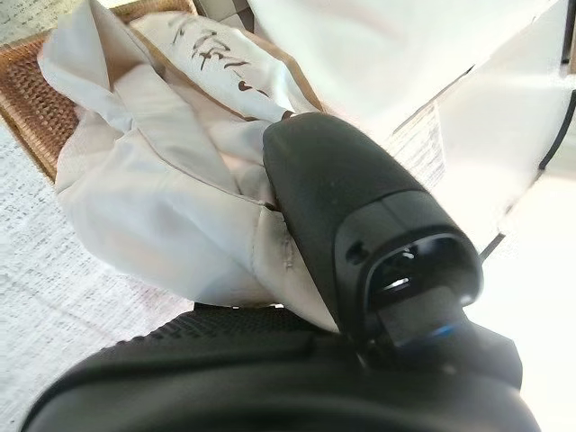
depth at the point at (359, 119) - 55.7 centimetres
camera range to the point at (364, 119) - 55.7 centimetres
estimated 3D distance, the point at (359, 119) to the point at (364, 119) - 0.9 centimetres
